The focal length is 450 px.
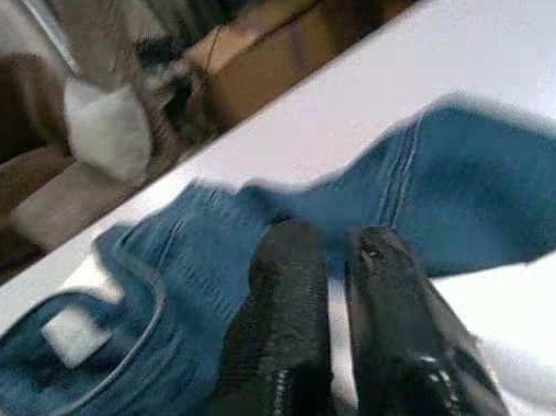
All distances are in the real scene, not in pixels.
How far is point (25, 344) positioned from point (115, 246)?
65mm

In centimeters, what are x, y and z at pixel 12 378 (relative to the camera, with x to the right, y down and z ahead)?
(-12.3, 7.9, 21.3)

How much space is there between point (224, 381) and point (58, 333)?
7.01 inches

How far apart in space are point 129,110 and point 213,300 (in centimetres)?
92.8

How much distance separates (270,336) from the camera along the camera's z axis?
61mm

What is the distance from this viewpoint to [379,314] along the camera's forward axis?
64 mm

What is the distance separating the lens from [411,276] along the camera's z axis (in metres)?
0.07

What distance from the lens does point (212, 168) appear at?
1.695ft

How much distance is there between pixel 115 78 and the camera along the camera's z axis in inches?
44.91

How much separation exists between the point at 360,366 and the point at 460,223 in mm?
188

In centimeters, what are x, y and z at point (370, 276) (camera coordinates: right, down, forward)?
(1.5, 1.1, 7.3)

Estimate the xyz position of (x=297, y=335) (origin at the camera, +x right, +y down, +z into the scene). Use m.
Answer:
(0.003, 0.018, 0.062)

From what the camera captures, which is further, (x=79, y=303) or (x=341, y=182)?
(x=341, y=182)

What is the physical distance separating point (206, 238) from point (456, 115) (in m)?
0.16

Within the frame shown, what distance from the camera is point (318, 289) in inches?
2.79

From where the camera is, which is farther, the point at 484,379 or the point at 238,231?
the point at 238,231

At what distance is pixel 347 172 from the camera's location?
0.31m

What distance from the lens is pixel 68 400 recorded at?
18.7cm

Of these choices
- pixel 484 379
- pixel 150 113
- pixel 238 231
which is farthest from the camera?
pixel 150 113

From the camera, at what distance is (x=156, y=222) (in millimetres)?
274

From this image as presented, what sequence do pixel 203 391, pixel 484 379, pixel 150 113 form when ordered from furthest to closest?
pixel 150 113 → pixel 203 391 → pixel 484 379

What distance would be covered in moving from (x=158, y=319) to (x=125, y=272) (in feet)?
0.17

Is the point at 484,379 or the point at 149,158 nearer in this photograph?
the point at 484,379
